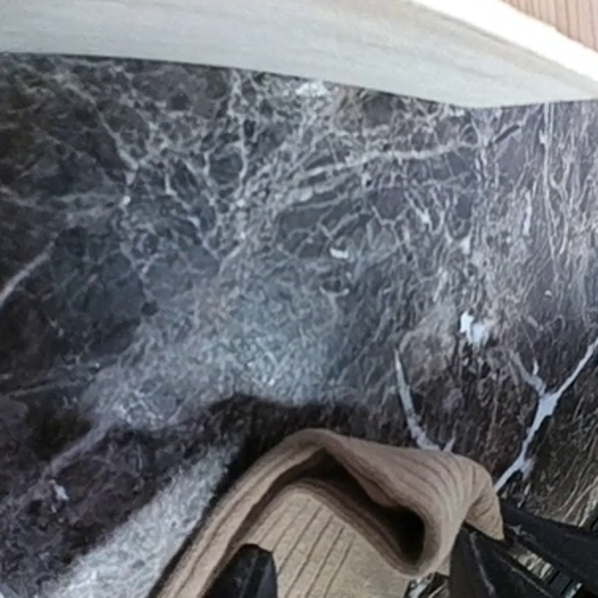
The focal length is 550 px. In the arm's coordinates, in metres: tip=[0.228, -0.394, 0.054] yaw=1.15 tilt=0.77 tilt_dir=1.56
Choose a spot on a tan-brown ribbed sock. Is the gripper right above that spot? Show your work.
Tan-brown ribbed sock: pixel (356, 519)
Going straight down, the gripper lands at: (250, 485)
Gap right in the image ≈ 0.017 m
Gap up in the image ≈ -0.010 m
Image right, in the arm's axes = (cos(yaw), sin(yaw)) = (cos(1.15), sin(1.15)) = (0.408, 0.913)
Image up, in the arm's axes = (-sin(yaw), cos(yaw)) = (-0.913, 0.408)
Move = gap right * image right + gap up * image up = 0.017 * (0.408, 0.913) + (-0.010) * (-0.913, 0.408) = (0.016, 0.011) m
New position = tip + move = (0.228, -0.394) + (0.016, 0.011) = (0.244, -0.383) m
Distance to move = sqrt(0.016^2 + 0.011^2) = 0.019 m
Lined up (within 0.02 m)? 0.019 < 0.02, so yes
